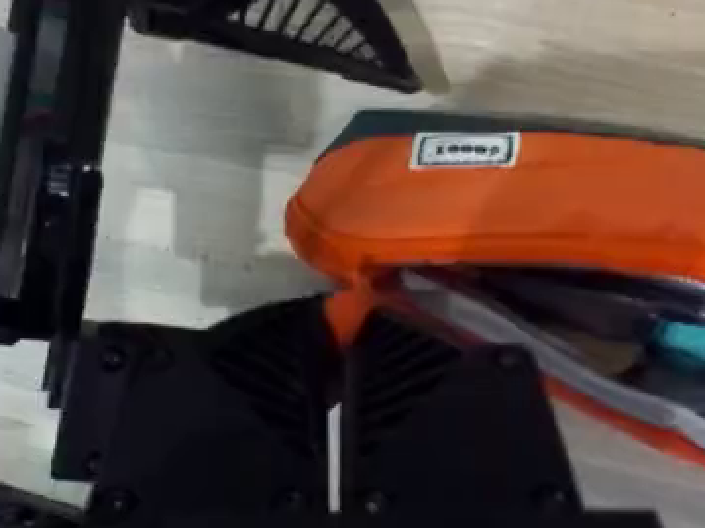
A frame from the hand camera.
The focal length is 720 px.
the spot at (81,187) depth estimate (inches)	8
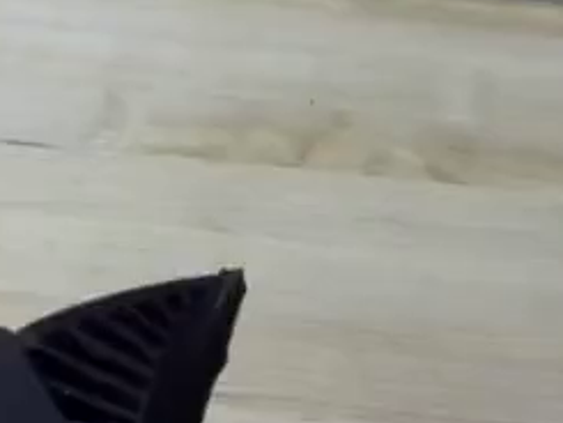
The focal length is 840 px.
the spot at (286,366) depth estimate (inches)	15
